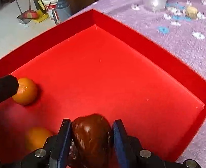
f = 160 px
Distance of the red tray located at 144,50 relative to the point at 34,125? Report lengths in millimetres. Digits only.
175
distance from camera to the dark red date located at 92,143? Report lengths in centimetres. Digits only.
10.0
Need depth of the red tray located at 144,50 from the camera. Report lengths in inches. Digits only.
8.3
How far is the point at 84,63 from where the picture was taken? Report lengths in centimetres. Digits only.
22.3
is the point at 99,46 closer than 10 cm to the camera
nope
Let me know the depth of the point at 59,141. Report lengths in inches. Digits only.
3.4
